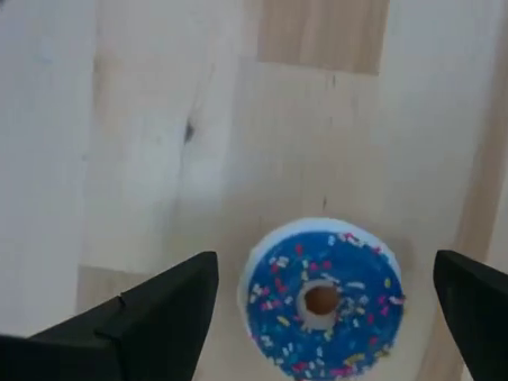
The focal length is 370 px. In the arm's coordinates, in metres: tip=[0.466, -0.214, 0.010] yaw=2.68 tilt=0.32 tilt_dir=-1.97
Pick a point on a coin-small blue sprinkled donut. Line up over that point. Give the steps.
Coin-small blue sprinkled donut: at (321, 299)
Going straight down, the gripper lands at: (329, 269)
Gap right in the image ~ -0.002 m
Gap up in the image ~ -0.007 m
Image right, in the arm's axes = (cos(yaw), sin(yaw)) = (cos(2.68), sin(2.68)) = (-0.895, 0.445)
Image up, in the arm's axes = (-sin(yaw), cos(yaw)) = (-0.445, -0.895)
Move = gap right * image right + gap up * image up = -0.002 * (-0.895, 0.445) + (-0.007) * (-0.445, -0.895) = (0.005, 0.005) m
Target = tip + move = (0.466, -0.214) + (0.005, 0.005) = (0.471, -0.209) m
Length of the move = sqrt(0.005**2 + 0.005**2) = 0.007 m
Lined up before the move (within 0.02 m)? 0.007 < 0.02, so yes
